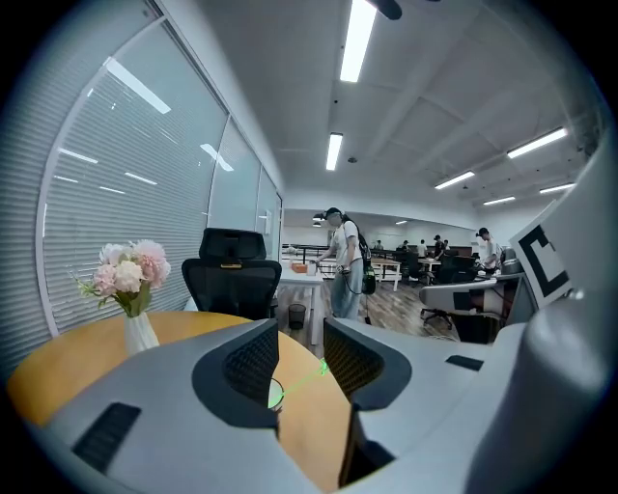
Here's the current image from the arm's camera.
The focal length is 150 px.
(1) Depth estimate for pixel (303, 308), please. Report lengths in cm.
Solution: 185.1 centimeters
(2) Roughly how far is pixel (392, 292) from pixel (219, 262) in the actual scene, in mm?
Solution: 3866 millimeters
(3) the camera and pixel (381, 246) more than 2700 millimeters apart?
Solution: yes
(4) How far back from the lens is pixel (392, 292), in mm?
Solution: 3291 millimeters
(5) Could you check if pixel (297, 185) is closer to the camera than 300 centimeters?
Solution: no
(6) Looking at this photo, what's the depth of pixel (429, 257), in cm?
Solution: 450.6 centimeters
